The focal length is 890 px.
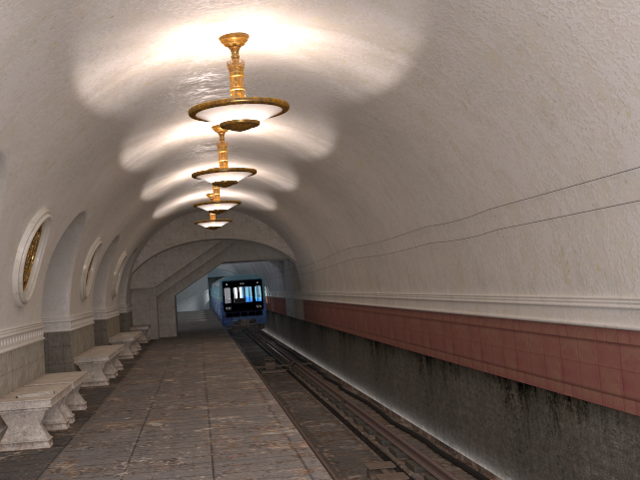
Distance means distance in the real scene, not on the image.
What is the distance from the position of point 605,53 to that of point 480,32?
1.26 m

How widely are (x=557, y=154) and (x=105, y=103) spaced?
4.73m

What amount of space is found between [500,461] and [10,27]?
776cm

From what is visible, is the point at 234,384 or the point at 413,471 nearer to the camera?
the point at 413,471

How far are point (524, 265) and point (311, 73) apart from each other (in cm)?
317

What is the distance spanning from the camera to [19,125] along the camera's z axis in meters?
7.64

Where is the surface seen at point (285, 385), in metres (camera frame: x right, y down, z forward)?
(-0.93, 3.83, 23.36)

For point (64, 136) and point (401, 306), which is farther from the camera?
point (401, 306)

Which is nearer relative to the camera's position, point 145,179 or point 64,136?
point 64,136

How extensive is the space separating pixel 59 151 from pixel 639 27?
20.6 ft

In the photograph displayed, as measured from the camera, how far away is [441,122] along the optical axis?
9.37 m

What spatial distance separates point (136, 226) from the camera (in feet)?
70.2

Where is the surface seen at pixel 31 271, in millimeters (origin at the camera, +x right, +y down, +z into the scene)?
(-3649, 407, 10980)

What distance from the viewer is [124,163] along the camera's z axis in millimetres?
13268

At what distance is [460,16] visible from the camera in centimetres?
699

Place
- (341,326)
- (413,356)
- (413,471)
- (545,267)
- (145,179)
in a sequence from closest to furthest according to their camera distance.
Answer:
(545,267), (413,471), (413,356), (145,179), (341,326)

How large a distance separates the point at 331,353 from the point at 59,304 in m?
10.5

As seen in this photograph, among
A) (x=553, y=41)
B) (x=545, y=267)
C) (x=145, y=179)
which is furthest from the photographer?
(x=145, y=179)

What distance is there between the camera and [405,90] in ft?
30.4

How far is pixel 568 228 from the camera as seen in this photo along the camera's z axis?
26.4 feet

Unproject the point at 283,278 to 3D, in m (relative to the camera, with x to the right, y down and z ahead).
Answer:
(-1.45, 1.52, 34.59)

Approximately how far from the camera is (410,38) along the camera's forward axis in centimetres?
791

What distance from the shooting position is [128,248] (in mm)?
23106
